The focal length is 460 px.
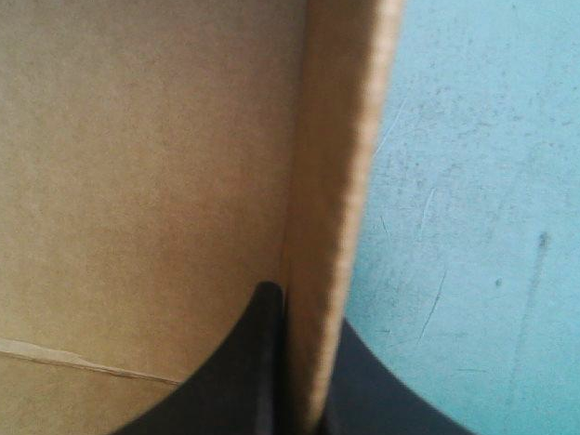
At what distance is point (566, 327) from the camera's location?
0.926ft

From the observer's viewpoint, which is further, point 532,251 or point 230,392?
point 532,251

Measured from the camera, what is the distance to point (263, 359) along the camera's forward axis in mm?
84

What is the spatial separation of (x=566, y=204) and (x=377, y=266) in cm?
12.0

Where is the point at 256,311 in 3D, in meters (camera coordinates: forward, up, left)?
(0.102, -0.021, 0.007)

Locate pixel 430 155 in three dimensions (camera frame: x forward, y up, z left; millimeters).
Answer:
(287, 39, -88)

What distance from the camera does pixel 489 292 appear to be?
28.4 cm

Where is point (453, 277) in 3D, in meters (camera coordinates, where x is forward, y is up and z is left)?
(0.285, -0.037, -0.100)

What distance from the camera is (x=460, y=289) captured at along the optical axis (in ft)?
0.935

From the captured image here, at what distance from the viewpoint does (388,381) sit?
0.078m

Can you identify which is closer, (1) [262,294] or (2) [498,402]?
(1) [262,294]

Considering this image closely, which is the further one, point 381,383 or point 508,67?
point 508,67

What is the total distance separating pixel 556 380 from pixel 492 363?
39 mm

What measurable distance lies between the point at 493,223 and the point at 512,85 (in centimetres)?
8.6

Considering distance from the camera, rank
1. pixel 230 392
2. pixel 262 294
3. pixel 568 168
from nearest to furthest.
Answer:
pixel 230 392, pixel 262 294, pixel 568 168

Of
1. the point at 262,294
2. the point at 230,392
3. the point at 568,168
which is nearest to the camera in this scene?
the point at 230,392

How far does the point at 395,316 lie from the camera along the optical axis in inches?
11.29

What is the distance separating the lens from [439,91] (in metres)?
0.287

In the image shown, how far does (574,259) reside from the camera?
0.282m

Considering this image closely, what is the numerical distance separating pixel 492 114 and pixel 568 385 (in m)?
0.169

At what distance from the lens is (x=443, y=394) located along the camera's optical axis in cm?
28.5

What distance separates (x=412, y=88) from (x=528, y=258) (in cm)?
12.6

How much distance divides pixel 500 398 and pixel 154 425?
0.904ft
